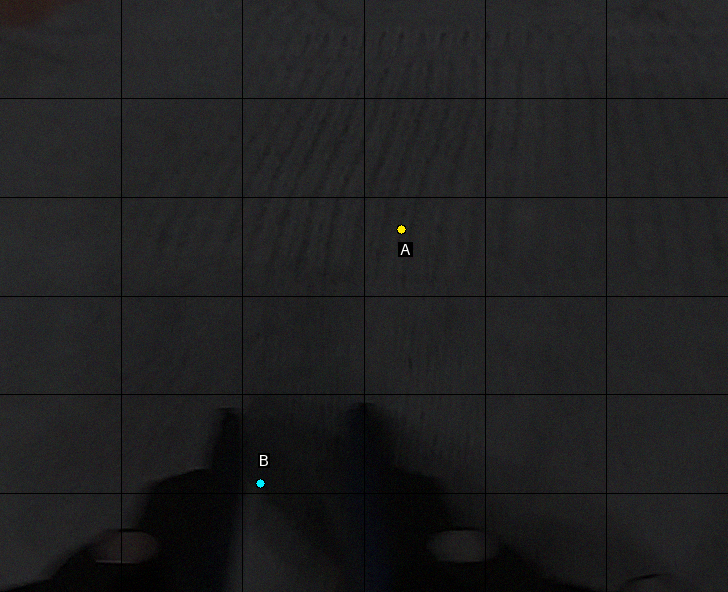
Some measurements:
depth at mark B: 126 mm
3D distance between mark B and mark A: 59 mm
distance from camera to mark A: 131 mm
